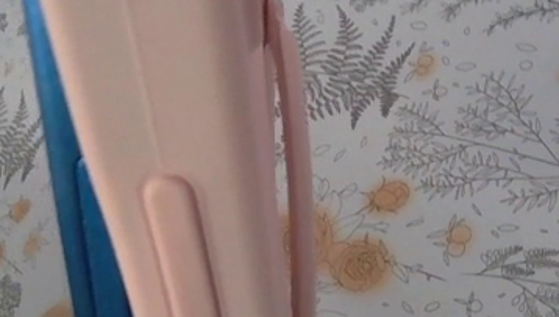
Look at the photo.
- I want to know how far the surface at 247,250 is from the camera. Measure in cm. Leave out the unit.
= 4.9
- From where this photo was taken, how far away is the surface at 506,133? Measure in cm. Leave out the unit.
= 33.3
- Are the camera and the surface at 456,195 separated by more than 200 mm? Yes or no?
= Yes
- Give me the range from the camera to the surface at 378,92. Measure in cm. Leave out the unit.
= 38.5
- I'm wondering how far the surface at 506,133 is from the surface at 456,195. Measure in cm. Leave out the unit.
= 4.0
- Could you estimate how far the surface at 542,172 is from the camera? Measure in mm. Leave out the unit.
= 314
